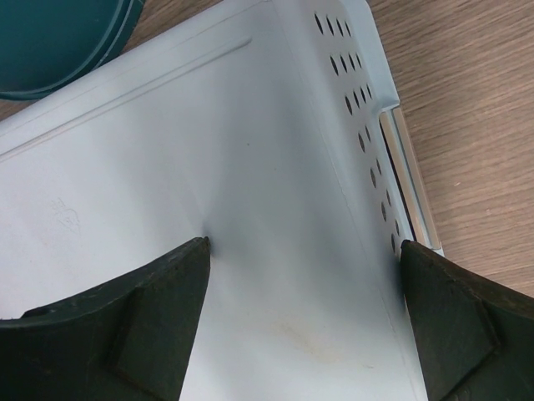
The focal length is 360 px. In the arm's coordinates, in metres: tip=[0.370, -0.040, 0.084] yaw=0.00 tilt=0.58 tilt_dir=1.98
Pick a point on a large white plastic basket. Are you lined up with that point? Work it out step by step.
Large white plastic basket: pixel (218, 139)
Where the gripper would land: (304, 245)
Error right in the picture ≈ -0.026 m
Error up in the picture ≈ 0.046 m
Picture right, in the arm's axes = (cos(yaw), sin(yaw)) = (cos(0.00), sin(0.00)) = (1.000, 0.000)
Picture up, in the arm's axes = (-sin(yaw), cos(yaw)) = (0.000, 1.000)
Move = error right × picture right + error up × picture up = -0.026 × (1.000, 0.000) + 0.046 × (0.000, 1.000) = (-0.026, 0.046) m
Goal = tip + move = (0.370, -0.040) + (-0.026, 0.046) = (0.344, 0.006) m
Distance to move = √((-0.026)² + 0.046²) = 0.053 m
Lined up (within 0.02 m)? 0.053 ≥ 0.02, so no
